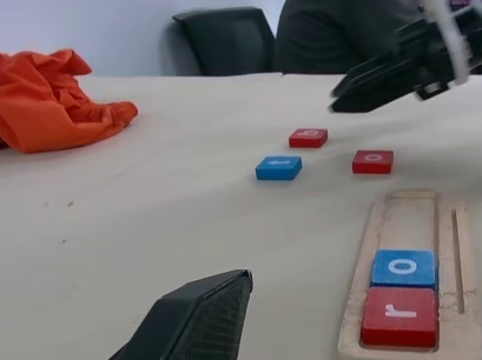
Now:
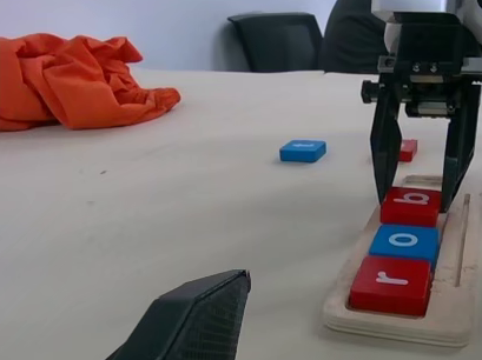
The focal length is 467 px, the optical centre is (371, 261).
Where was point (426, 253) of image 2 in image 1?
[427, 280]
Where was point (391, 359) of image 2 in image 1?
out of view
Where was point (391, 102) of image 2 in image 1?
moved
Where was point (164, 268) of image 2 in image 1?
hidden
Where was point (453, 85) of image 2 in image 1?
moved
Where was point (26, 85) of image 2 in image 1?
out of view
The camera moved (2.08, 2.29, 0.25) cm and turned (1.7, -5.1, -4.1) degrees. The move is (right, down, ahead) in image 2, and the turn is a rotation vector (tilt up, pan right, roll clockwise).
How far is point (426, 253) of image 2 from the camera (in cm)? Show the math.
Same point in image 1: (427, 280)
Lens distortion: small
With the camera's turn undone = (427, 280) rotated by (-1.7, 5.1, 4.1) degrees = (468, 300)
Disparity in y = 300 − 253 = 47 px
Pixels from centre = 300 − 261 = 39 px
Depth = (focal length × move down − pixels from centre × move ahead) ÷ disparity = (467 × 2.29 − 39 × 0.25) ÷ 47 = (1069.43 − 9.75) ÷ 47 = 1059.68 ÷ 47 = 22.5 cm
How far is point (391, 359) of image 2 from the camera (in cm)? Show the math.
Same point in image 1: out of view, so can't triangulate
Depth by eye ≈ 18.5 cm
